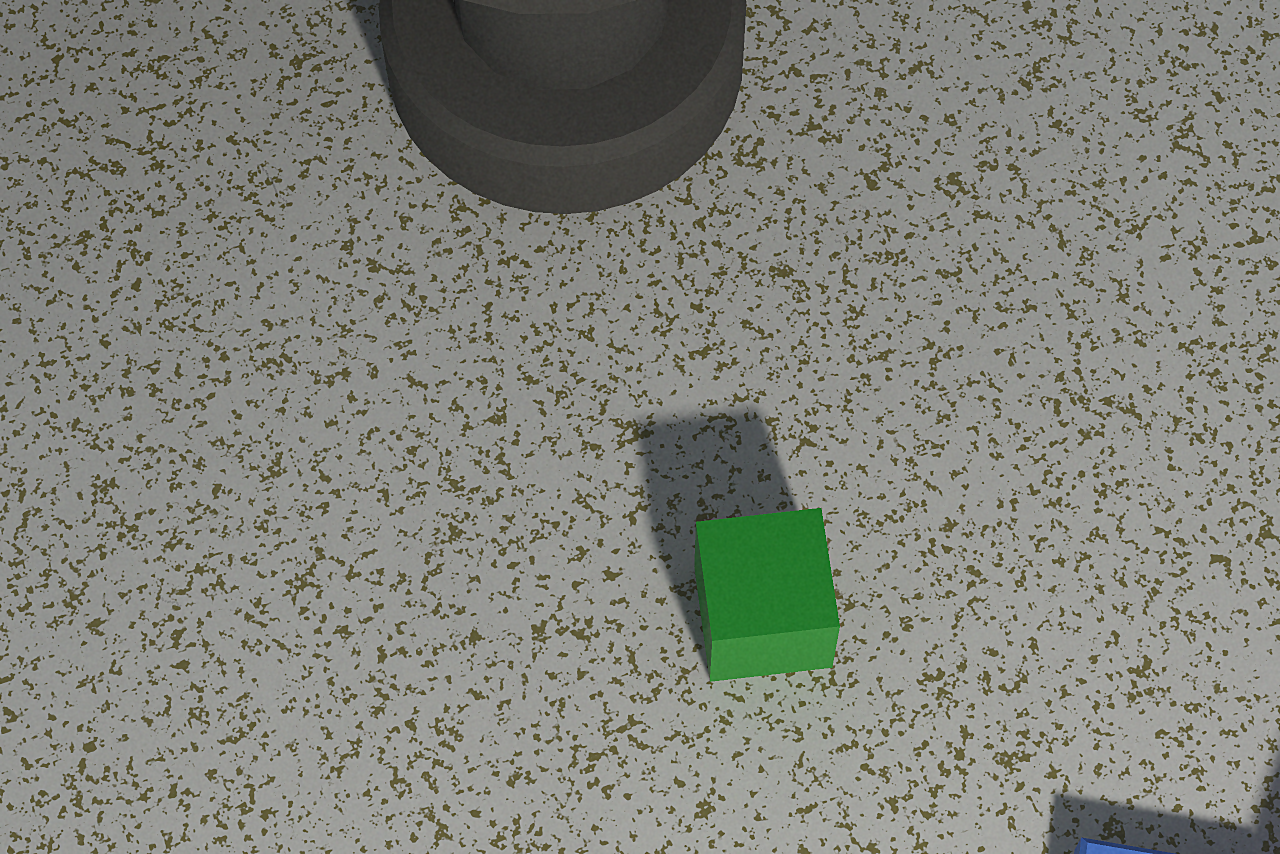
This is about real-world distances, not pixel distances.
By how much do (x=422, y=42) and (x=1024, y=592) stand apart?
0.221 metres

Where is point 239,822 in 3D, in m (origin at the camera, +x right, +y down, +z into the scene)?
(-0.102, 0.101, 0.694)

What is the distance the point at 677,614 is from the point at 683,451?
47 mm

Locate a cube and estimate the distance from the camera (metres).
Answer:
[766,594], 0.684 metres

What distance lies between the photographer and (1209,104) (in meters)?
0.777

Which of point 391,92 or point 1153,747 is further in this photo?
point 391,92

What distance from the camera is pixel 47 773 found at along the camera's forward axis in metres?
0.699

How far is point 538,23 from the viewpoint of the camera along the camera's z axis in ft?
2.327

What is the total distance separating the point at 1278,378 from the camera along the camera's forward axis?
0.743 meters

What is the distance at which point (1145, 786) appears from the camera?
69.7 centimetres

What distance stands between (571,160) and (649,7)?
46 millimetres

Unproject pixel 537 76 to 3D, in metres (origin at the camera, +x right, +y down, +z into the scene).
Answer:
(-0.028, -0.095, 0.734)

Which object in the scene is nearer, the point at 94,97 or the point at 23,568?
the point at 23,568

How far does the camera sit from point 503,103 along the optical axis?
73.8 centimetres

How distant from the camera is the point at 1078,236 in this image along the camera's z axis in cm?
76.0

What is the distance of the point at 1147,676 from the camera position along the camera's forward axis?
0.708 m

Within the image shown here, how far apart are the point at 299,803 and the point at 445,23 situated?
0.711 ft
